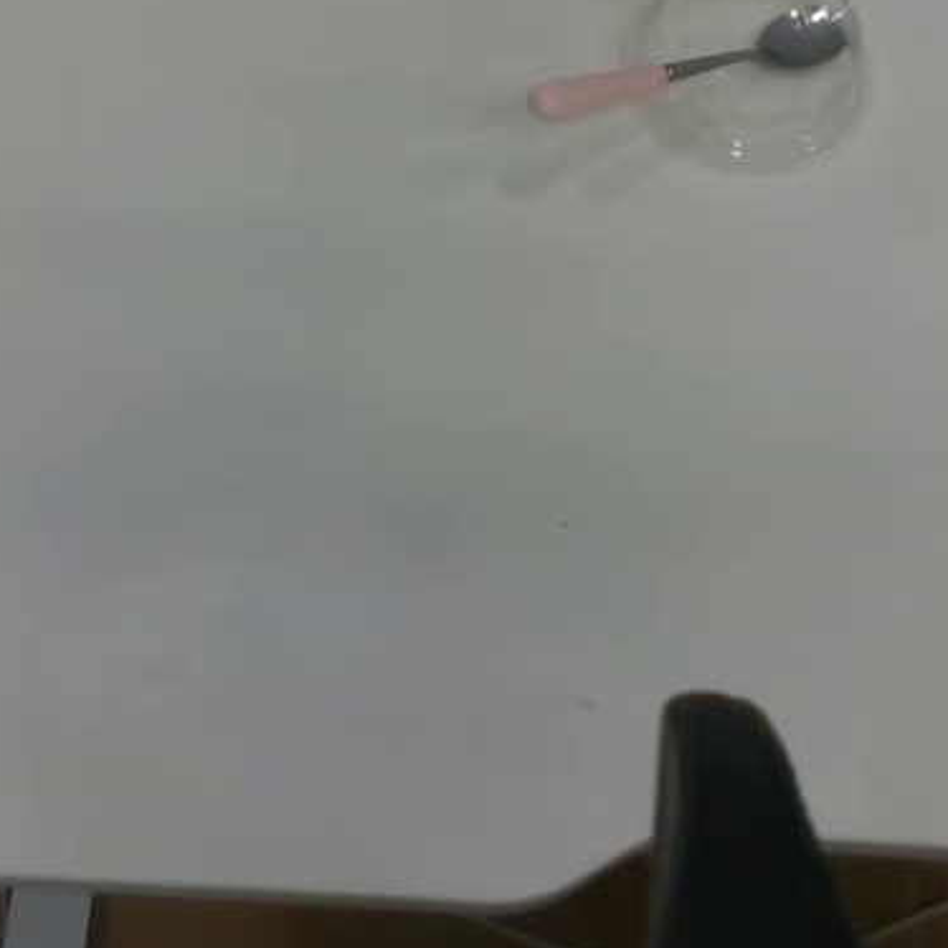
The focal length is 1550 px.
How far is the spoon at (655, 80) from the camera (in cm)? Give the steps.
Real size ≈ 11.9 cm
Edge pixels: (537, 116), (841, 26)
Apparent size = √((841 - 537)² + (116 - 26)²) = 317 px
Depth = focal length · real size / apparent size = 1550 · 11.9 / 317 = 58.2 cm
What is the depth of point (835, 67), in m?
0.565
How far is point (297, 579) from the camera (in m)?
0.481
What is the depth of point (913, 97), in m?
0.562
